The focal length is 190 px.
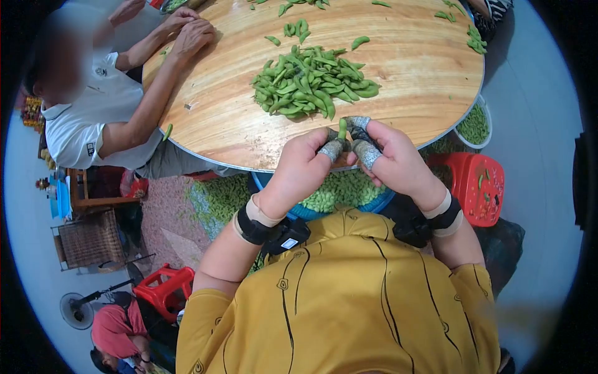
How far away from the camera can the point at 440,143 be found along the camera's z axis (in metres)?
0.84

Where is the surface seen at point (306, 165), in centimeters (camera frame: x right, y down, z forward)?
(1.1, -1.8, 22.2)

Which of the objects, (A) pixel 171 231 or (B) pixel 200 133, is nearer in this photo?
(B) pixel 200 133

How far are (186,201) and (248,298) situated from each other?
51.32 inches

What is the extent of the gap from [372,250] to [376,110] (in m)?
0.23

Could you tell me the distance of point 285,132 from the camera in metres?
0.33

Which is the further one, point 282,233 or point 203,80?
point 203,80

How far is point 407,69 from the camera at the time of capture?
29.2 centimetres

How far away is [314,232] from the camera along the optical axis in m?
0.33

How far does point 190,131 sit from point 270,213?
0.956ft

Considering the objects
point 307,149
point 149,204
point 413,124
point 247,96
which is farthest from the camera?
point 149,204

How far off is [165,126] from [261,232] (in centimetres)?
37.6

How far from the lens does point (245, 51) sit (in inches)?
13.75

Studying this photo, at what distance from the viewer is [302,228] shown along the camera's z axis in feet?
0.85

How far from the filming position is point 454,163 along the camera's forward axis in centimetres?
67.2

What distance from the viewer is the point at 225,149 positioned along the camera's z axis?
0.35 m

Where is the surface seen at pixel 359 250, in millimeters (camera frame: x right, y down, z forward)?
(83, 90, 230)

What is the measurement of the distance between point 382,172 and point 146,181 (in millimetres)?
1783

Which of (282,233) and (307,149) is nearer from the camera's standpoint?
(307,149)

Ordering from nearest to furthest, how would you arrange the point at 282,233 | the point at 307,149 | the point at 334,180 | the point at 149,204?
the point at 307,149, the point at 282,233, the point at 334,180, the point at 149,204

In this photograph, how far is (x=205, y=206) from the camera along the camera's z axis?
1238 millimetres

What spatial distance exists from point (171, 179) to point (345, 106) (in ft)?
4.79

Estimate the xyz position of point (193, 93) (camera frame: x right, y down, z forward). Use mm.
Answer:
(-241, -208, 368)
